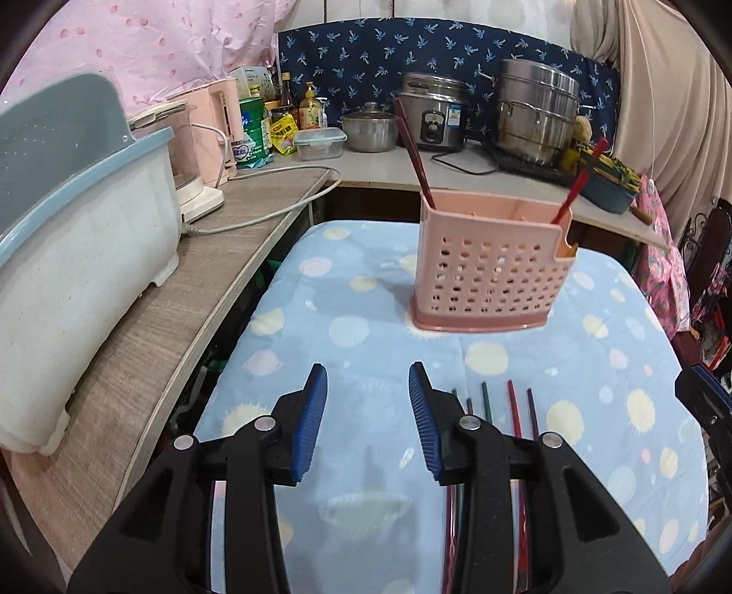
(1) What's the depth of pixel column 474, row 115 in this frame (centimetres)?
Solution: Around 92.3 centimetres.
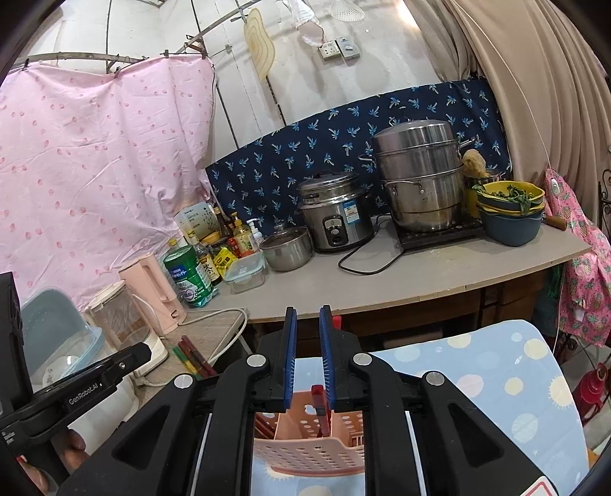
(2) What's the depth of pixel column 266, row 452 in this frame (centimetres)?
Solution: Around 20.5 centimetres.
